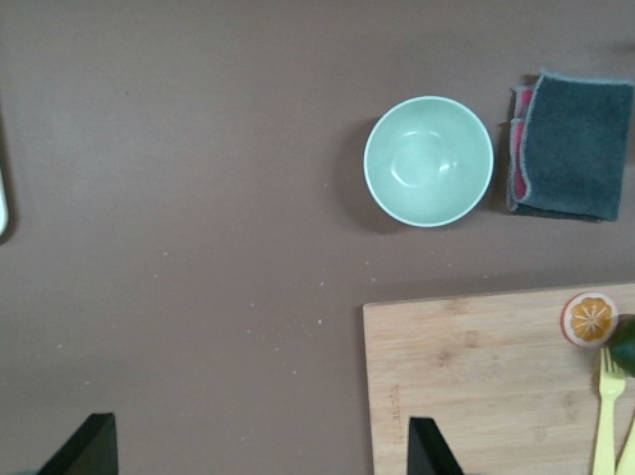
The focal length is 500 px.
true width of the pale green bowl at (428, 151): 0.118 metres
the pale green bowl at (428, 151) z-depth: 0.495 metres
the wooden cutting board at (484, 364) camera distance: 0.521 metres
